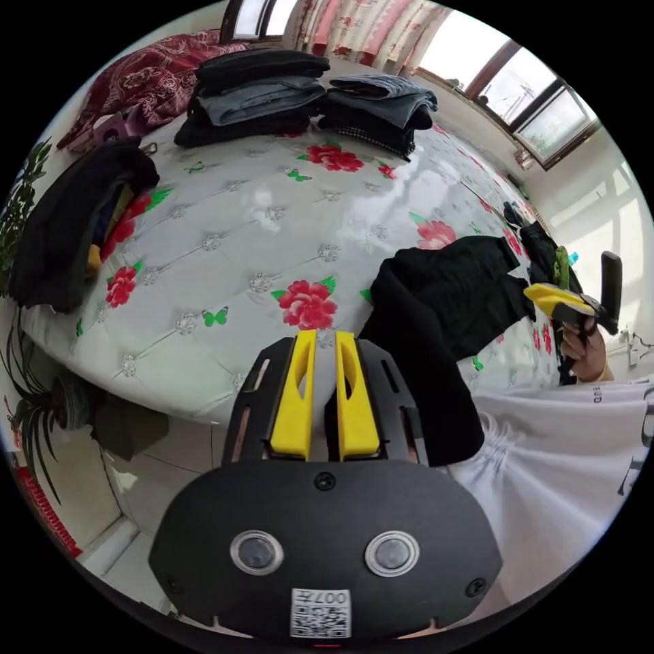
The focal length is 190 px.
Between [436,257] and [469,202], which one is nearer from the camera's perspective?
[436,257]

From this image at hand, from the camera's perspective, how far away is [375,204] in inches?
15.06

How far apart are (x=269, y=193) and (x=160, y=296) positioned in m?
0.293

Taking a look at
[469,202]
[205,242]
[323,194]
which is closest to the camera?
[205,242]

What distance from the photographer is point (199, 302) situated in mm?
259

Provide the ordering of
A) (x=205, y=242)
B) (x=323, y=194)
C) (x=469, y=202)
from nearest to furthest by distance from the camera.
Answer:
(x=205, y=242) < (x=323, y=194) < (x=469, y=202)

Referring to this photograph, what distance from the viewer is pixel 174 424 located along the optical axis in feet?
2.934

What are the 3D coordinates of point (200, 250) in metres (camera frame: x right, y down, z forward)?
(-0.229, -0.143, 0.277)

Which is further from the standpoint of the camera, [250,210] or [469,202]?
[469,202]

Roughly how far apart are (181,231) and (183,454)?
1318 mm

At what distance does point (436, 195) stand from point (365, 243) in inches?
15.70

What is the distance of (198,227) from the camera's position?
28.2 cm

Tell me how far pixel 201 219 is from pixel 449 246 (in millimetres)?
560

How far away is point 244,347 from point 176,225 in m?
0.297

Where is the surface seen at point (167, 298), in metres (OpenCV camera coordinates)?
(-0.267, -0.055, 0.246)

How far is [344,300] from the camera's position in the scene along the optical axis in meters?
0.312

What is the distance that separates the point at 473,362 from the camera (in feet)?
1.128

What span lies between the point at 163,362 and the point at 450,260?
59.6 cm

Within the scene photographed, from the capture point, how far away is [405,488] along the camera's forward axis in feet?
0.141

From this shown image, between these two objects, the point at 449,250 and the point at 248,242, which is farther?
the point at 449,250

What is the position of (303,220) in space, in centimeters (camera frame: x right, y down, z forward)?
(-5.1, -21.3, 33.1)

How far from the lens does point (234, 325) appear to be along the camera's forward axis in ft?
0.867

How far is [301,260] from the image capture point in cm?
31.3
